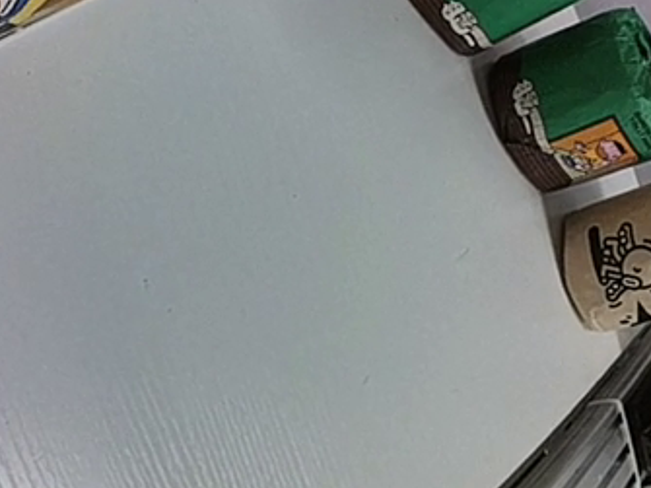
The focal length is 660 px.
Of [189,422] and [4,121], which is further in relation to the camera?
[189,422]

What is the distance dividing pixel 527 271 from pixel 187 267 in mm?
281

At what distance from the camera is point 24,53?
243 millimetres

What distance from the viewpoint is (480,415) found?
0.39m

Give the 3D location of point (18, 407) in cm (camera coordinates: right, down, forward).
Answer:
(-10.9, 5.9, 21.4)

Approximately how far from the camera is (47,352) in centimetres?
22.7

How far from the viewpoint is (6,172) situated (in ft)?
0.75

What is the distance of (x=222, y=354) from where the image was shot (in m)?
0.28

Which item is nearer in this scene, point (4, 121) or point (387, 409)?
point (4, 121)

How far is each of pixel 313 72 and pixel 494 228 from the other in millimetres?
175

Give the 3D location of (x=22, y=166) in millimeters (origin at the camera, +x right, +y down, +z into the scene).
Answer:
(-116, -29, 235)

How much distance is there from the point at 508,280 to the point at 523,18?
183 millimetres

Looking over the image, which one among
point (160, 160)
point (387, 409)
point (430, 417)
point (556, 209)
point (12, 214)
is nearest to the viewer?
point (12, 214)

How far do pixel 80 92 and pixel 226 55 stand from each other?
8.5cm

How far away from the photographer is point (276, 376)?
297mm

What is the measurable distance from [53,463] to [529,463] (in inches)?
12.58

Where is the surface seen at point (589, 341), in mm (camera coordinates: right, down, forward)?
(219, 82, 517)

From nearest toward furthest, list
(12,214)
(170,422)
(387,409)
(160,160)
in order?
(12,214)
(170,422)
(160,160)
(387,409)

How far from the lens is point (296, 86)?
34.7 cm

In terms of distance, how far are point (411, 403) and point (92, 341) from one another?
0.18 metres

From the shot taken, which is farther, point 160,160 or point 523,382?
point 523,382

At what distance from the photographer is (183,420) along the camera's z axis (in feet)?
0.85

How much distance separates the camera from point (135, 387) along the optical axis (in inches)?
9.77
